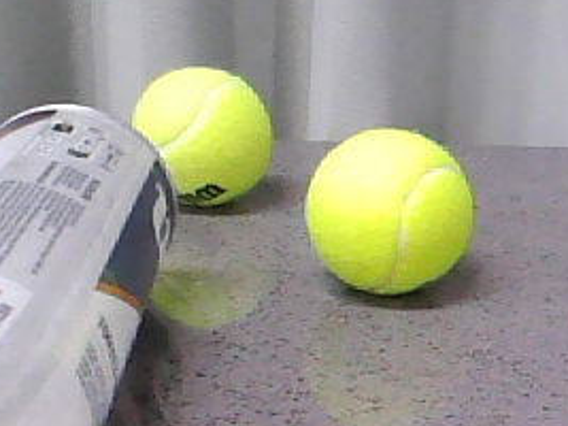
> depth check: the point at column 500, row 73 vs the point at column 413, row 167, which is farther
point at column 500, row 73
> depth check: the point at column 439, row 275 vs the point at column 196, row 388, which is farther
point at column 439, row 275
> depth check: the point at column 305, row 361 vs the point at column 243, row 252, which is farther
point at column 243, row 252
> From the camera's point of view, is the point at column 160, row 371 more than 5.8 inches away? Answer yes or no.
yes
